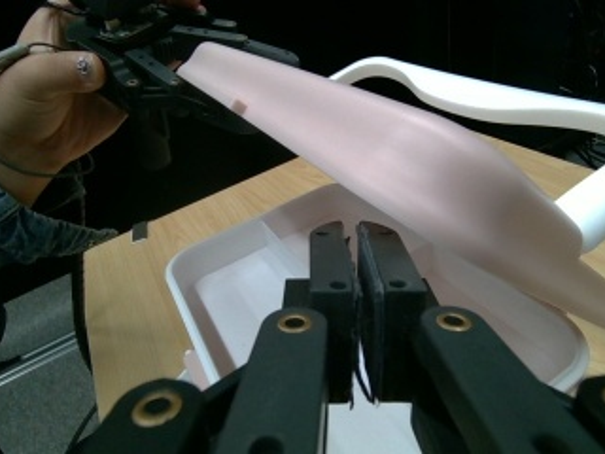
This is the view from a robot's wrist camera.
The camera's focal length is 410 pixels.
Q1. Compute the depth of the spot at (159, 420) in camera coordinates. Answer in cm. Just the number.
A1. 5.3

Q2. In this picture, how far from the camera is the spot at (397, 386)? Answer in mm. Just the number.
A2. 78

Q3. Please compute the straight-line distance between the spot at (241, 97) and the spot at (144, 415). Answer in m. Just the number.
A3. 0.150

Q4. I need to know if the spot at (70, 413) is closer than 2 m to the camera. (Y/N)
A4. Y

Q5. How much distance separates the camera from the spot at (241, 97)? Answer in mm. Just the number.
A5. 180

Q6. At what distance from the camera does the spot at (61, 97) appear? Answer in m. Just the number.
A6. 0.264

